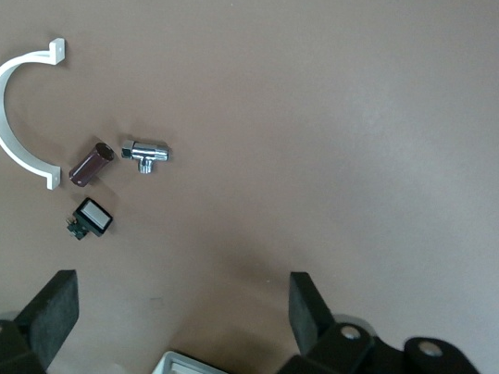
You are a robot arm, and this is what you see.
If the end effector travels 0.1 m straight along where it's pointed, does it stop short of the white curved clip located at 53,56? Yes.
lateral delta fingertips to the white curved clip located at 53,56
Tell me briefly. From here, 0.167 m left.
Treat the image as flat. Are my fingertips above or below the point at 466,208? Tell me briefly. In the image, the fingertips are below the point at 466,208.
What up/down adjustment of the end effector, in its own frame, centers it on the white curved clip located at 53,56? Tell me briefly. Just 0.154 m up.
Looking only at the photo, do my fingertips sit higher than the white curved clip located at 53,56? No.
